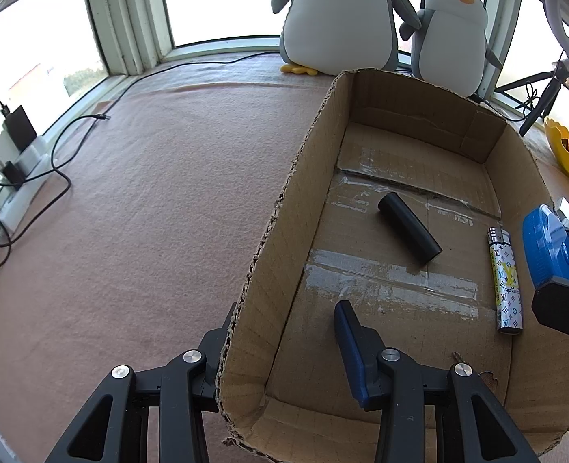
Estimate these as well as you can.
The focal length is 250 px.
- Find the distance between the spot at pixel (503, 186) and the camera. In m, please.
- 0.158m
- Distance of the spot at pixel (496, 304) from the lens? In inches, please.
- 4.5in
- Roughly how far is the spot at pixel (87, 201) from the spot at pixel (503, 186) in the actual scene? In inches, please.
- 15.5in
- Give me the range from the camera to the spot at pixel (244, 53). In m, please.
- 0.390m
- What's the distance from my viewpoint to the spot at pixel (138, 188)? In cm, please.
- 19.3cm
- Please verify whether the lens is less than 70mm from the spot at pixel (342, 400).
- no
